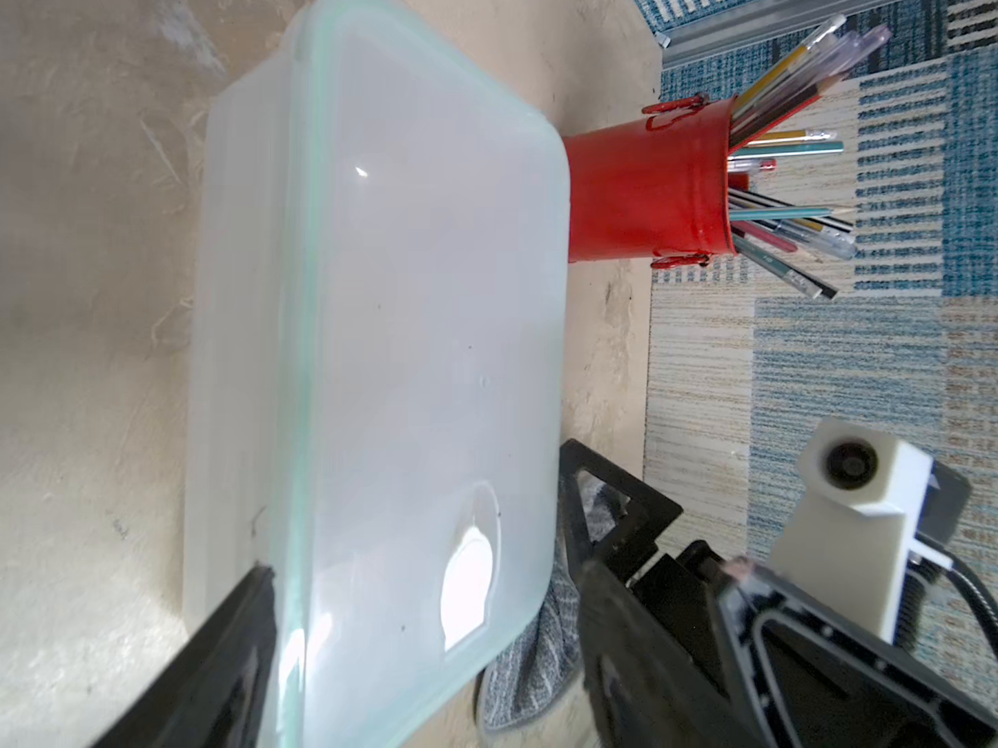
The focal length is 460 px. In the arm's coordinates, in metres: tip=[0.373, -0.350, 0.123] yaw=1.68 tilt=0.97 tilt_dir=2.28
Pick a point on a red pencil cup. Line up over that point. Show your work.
Red pencil cup: pixel (652, 165)
Where the gripper would land: (331, 539)
Offset right in the image ≈ 0.245 m
Offset up in the image ≈ 0.148 m
Image right, in the arm's axes = (cos(yaw), sin(yaw)) = (cos(1.68), sin(1.68)) = (-0.109, 0.994)
Image up, in the arm's axes = (-sin(yaw), cos(yaw)) = (-0.994, -0.109)
Move = offset right * image right + offset up * image up = 0.245 * (-0.109, 0.994) + 0.148 * (-0.994, -0.109) = (-0.174, 0.227) m
New position = tip + move = (0.373, -0.350) + (-0.174, 0.227) = (0.199, -0.123) m
Distance to move = sqrt((-0.174)^2 + 0.227^2) = 0.286 m
Lined up before the move (within 0.02 m)? 0.286 >= 0.02, so no
